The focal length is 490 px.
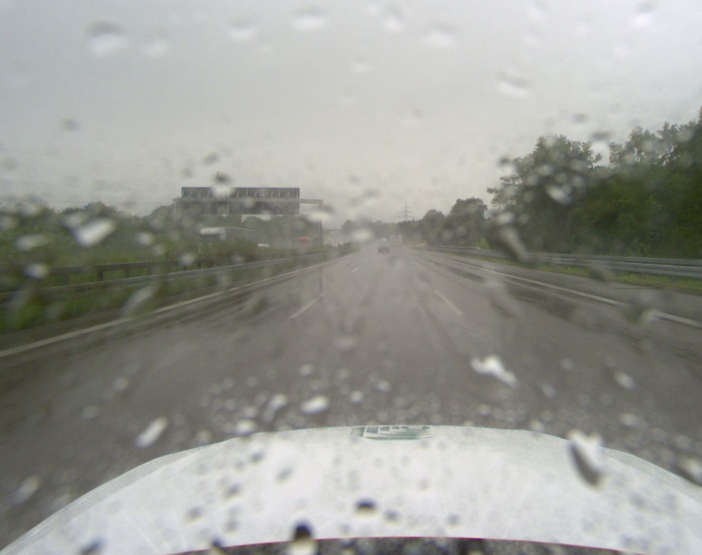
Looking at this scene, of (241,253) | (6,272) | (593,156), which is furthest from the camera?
(593,156)

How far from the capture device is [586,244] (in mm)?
50281

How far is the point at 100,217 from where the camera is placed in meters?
77.1

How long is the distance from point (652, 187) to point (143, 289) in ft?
134

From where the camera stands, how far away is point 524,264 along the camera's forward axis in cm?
3135

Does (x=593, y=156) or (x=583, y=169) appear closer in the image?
(x=583, y=169)

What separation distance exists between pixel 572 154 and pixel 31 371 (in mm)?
58299

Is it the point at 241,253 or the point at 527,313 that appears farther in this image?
the point at 241,253

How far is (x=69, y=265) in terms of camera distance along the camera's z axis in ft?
39.6

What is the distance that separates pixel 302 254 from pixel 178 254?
62.9 ft

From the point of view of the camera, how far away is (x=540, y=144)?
6309cm

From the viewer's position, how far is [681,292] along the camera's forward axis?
13.1 metres

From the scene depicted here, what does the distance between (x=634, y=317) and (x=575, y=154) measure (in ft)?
175

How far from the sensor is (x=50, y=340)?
8.69m

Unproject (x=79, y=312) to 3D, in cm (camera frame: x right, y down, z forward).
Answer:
(-610, 72, 1161)

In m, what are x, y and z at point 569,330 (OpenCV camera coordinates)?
(3.78, 0.88, 8.20)

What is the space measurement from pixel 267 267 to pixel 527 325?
68.5ft

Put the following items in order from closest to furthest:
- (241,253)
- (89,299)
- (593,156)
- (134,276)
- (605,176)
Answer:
(89,299)
(134,276)
(241,253)
(605,176)
(593,156)

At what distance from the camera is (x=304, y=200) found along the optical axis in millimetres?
66808

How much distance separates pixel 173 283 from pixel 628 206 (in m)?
40.2

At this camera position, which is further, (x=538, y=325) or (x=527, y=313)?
(x=527, y=313)

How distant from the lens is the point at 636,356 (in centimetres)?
637

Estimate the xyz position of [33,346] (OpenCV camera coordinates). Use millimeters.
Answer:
(-4970, 1033, 8169)
